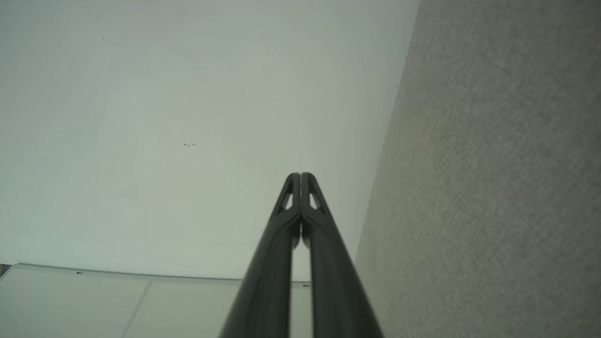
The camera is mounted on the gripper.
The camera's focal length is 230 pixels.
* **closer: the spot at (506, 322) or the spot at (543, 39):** The spot at (543, 39).
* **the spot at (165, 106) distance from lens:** 620mm.
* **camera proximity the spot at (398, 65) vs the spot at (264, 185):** The spot at (398, 65).
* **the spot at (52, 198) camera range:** 841mm.
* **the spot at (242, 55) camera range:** 534mm.
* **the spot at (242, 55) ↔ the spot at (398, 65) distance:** 364mm.
